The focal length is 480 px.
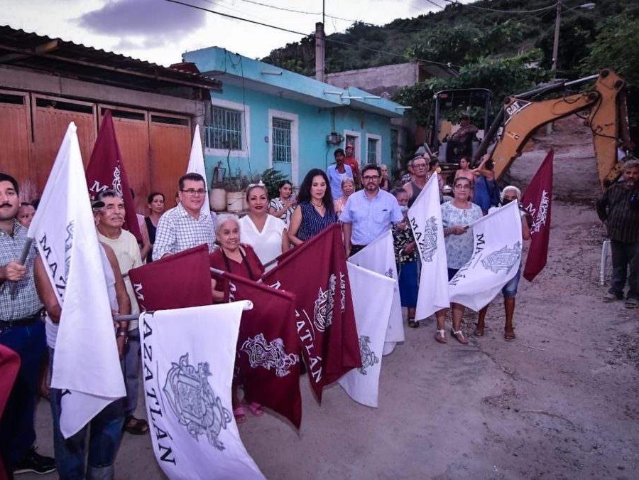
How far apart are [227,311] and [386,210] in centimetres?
320

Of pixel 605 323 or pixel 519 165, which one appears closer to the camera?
pixel 605 323

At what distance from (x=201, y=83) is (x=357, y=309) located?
5.75m

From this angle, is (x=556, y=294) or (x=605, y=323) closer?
(x=605, y=323)

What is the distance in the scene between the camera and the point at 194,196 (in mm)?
3719

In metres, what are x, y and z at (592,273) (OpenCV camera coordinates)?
(4.65, 0.57, 8.41)

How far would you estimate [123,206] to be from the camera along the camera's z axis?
3423 mm

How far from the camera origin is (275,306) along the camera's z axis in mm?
3002

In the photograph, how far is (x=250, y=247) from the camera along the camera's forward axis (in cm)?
381

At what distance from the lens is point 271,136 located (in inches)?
479

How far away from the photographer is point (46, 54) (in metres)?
5.80

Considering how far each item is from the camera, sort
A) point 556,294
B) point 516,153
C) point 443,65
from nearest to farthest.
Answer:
point 556,294 < point 516,153 < point 443,65

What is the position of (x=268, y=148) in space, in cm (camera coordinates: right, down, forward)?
(-130, -231, 1201)

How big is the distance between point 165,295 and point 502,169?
873 centimetres

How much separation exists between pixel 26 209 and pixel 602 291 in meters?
7.77

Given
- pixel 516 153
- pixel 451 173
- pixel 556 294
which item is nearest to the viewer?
pixel 556 294

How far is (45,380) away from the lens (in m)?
4.15

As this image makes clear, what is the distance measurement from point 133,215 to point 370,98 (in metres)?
11.7

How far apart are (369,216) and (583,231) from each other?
7676 mm

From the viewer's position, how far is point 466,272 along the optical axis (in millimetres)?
5329

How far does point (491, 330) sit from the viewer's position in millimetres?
6055

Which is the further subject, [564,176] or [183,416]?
[564,176]

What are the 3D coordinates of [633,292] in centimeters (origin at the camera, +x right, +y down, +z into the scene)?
(434, 73, 684)
